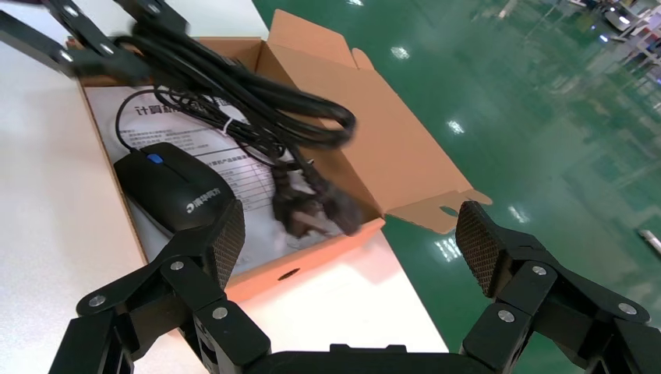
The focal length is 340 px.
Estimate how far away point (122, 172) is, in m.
0.26
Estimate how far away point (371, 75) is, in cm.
48.2
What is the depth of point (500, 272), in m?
0.12
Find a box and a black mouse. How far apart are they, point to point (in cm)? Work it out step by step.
Box: pixel (393, 169), depth ~ 34.6 cm
Black mouse: pixel (175, 187), depth ~ 25.5 cm
Offset across the image ~ 18.0 cm
Depth offset = 34.6 - 25.5 = 9.1 cm
Straight-line distance = sqrt(offset across the image**2 + depth offset**2) = sqrt(18.0**2 + 9.1**2) = 20.2 cm
